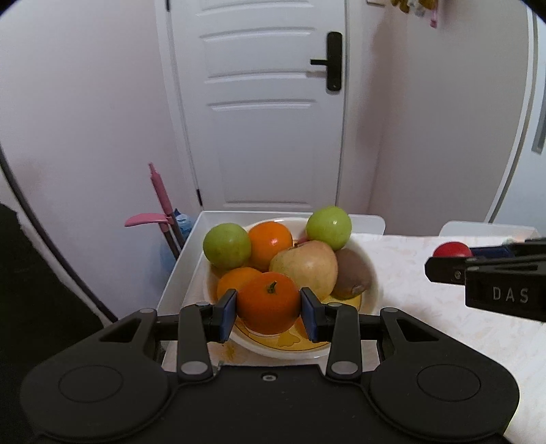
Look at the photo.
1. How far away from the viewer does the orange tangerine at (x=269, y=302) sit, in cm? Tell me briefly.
That's 13 cm.
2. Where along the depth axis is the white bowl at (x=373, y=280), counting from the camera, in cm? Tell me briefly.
Approximately 27 cm.
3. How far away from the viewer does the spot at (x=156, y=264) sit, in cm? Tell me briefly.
Close to 106 cm.
